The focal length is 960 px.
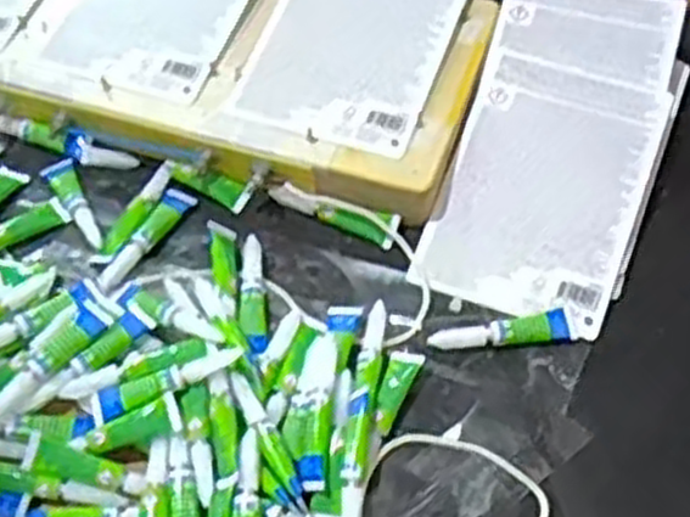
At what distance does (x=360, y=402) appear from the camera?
19.52 inches

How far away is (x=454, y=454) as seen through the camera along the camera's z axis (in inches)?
19.69

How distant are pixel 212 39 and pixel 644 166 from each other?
280mm

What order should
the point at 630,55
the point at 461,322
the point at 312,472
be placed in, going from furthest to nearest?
the point at 630,55, the point at 461,322, the point at 312,472

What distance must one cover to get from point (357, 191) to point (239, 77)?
105 millimetres

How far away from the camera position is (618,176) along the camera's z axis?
1.874 ft

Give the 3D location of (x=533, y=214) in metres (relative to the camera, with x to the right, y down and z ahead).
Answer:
(0.112, -0.026, 0.568)

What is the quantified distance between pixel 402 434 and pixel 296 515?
72 millimetres

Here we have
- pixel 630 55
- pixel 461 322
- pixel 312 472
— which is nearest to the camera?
pixel 312 472

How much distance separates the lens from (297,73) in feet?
1.981

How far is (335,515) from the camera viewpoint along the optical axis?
1.558 feet

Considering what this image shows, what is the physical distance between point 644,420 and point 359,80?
0.264 meters

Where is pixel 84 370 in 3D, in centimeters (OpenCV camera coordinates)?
(-13.8, 5.9, 51.2)

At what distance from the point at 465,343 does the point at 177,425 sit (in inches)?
6.37

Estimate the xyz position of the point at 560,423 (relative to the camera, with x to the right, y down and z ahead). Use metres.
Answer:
(0.116, 0.089, 0.506)

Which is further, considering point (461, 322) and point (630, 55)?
point (630, 55)

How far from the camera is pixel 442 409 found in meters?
0.515

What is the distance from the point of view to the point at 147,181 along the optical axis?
0.601m

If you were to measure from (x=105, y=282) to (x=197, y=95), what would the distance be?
130 millimetres

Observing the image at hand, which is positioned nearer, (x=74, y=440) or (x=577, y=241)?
(x=74, y=440)

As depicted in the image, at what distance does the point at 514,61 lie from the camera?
0.610 meters

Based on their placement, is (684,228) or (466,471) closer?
(466,471)

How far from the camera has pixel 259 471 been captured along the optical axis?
479 mm
